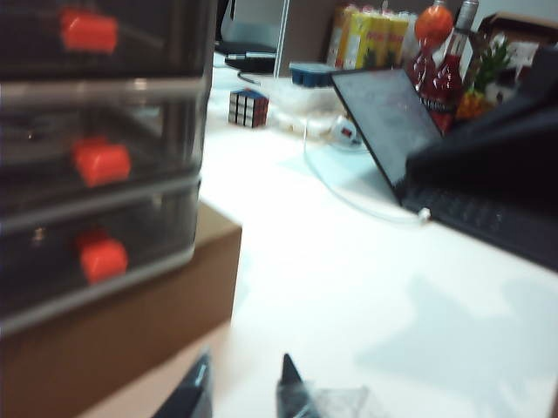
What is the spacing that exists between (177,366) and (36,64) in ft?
0.716

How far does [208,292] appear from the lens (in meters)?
0.297

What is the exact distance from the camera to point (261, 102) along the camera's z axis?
76.0cm

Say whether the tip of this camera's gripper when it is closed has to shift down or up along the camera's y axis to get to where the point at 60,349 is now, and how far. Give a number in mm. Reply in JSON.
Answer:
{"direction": "down", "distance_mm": 38}

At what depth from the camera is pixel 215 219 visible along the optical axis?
30.0 centimetres

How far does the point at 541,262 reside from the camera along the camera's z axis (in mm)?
485

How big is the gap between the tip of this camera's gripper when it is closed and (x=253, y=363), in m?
0.221

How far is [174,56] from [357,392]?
0.254 meters

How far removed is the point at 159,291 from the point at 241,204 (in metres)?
0.272

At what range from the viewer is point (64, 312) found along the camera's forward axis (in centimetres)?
20.7

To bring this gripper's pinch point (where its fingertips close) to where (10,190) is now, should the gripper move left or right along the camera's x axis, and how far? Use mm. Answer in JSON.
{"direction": "left", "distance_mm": 105}

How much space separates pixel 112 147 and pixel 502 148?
16.5 centimetres

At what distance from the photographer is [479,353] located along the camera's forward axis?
34.4 centimetres

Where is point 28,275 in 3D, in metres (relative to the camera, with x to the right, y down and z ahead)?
(-0.121, 0.031, 0.186)

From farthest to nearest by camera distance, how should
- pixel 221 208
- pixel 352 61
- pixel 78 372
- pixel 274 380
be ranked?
pixel 352 61 → pixel 221 208 → pixel 274 380 → pixel 78 372

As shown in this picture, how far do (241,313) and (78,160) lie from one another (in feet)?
0.686

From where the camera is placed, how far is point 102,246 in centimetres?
20.1

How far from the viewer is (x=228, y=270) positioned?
308 mm

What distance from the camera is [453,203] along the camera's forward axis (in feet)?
1.892

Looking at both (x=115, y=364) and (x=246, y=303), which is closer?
(x=115, y=364)

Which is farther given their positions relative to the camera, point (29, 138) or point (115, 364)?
point (115, 364)

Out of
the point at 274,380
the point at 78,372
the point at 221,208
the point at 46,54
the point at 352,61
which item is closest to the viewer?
the point at 46,54

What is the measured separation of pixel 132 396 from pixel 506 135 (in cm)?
26.5

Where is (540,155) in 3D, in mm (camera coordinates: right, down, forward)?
(98, -21, 153)

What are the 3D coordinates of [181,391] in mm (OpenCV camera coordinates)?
(-22, 37, 82)

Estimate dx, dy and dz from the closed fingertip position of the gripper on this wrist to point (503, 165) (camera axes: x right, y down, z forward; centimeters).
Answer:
(9.4, -5.5, 6.0)

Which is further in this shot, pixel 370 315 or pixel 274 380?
pixel 370 315
